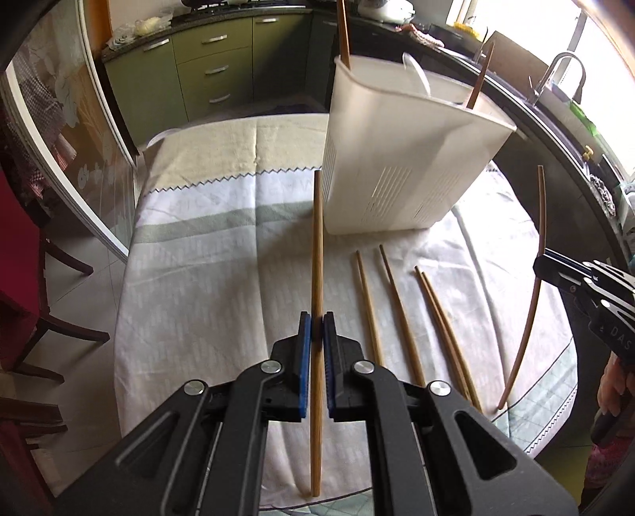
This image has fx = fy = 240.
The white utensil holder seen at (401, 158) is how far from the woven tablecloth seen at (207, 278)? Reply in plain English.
roughly 7.5 inches
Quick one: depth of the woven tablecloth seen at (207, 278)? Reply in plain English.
Its depth is about 8.3 inches.
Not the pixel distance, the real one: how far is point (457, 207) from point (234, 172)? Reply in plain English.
Around 11.5 inches.
